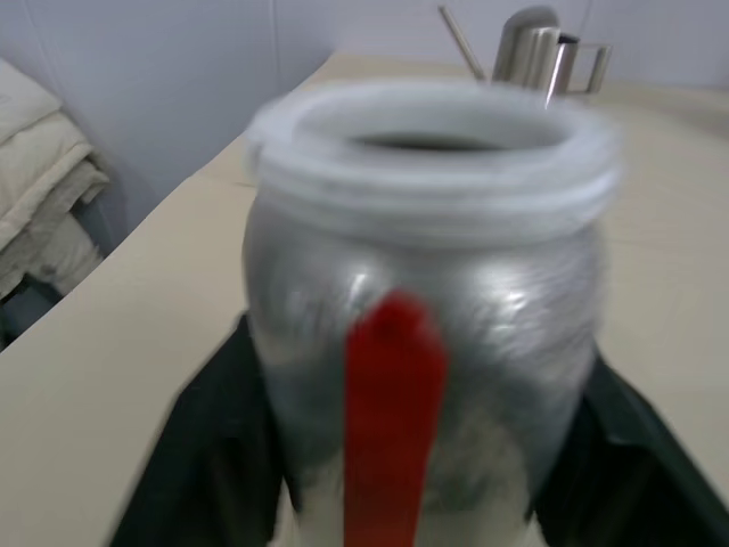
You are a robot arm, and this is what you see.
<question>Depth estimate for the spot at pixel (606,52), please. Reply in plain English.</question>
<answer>The z-distance from the camera to the spot at pixel (606,52) is 46.7 centimeters.</answer>
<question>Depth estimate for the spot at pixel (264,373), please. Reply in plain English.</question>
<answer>The z-distance from the camera to the spot at pixel (264,373) is 6.5 centimeters.</answer>
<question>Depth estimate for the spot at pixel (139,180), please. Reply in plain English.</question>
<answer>The z-distance from the camera to the spot at pixel (139,180) is 84.4 centimeters.</answer>
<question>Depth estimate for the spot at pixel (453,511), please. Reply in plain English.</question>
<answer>The z-distance from the camera to the spot at pixel (453,511) is 6.3 centimeters.</answer>
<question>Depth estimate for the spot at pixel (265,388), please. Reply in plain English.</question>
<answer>The z-distance from the camera to the spot at pixel (265,388) is 6.4 centimeters.</answer>
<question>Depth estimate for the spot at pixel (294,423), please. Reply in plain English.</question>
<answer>The z-distance from the camera to the spot at pixel (294,423) is 6.3 centimeters.</answer>
